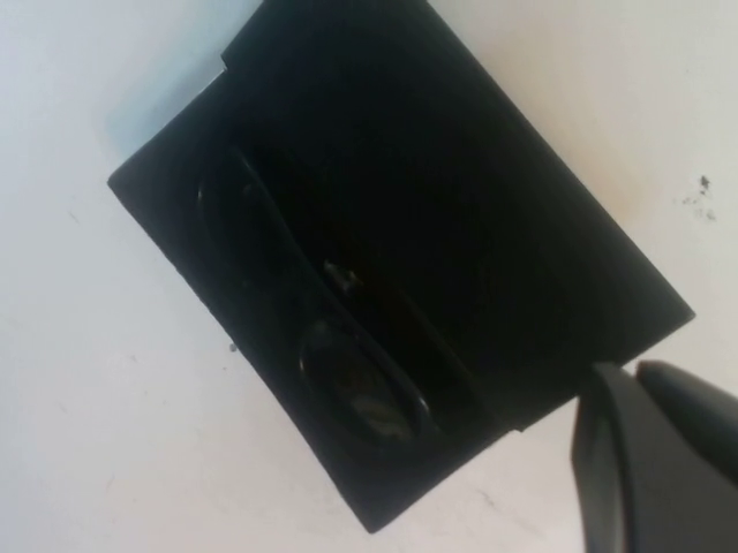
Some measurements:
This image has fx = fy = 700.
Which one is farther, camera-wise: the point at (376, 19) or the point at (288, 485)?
In terms of distance to the camera, between the point at (376, 19) and the point at (288, 485) the larger belongs to the point at (288, 485).
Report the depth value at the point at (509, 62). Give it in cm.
The point at (509, 62) appears at a camera distance of 27.0 cm.
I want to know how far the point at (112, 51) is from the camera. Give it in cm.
The point at (112, 51) appears at a camera distance of 31.6 cm.
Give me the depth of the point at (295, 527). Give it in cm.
The camera sees the point at (295, 527) at a depth of 28.6 cm.
